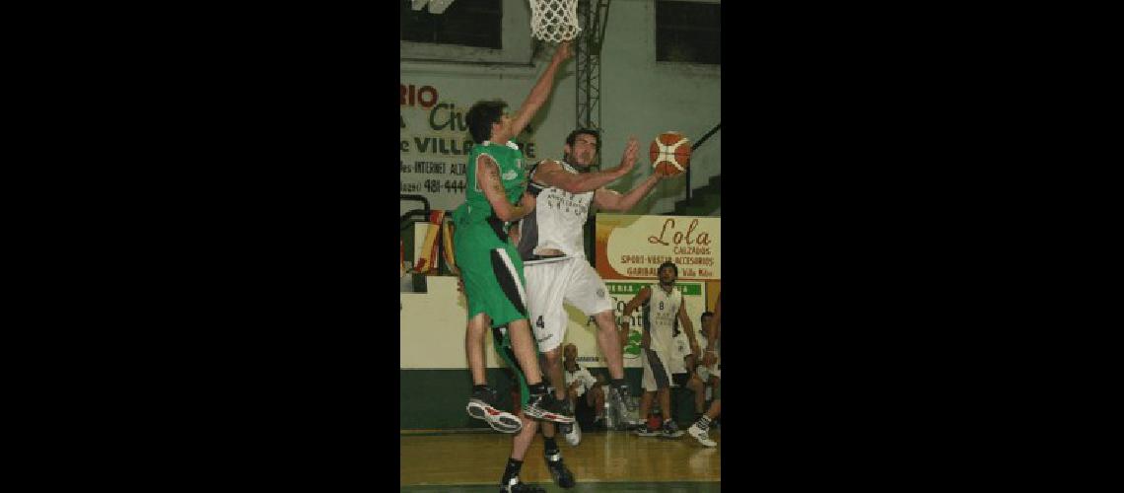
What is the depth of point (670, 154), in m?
6.422
